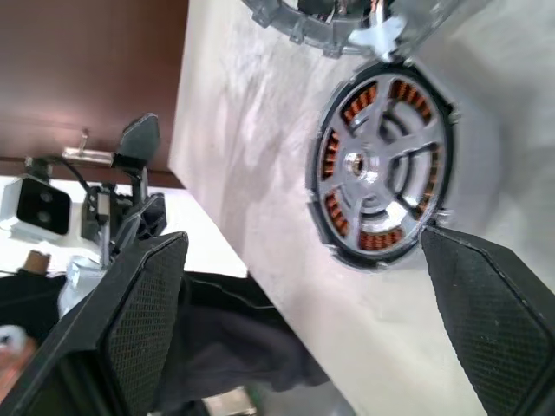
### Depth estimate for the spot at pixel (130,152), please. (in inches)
12.2 inches

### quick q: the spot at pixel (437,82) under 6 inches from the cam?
yes

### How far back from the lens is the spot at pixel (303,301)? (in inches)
9.1 inches

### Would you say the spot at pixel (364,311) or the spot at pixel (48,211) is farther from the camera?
the spot at pixel (48,211)

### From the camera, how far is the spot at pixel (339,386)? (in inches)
7.6 inches

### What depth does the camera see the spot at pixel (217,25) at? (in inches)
16.8 inches

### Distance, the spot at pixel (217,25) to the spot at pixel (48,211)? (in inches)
11.9 inches

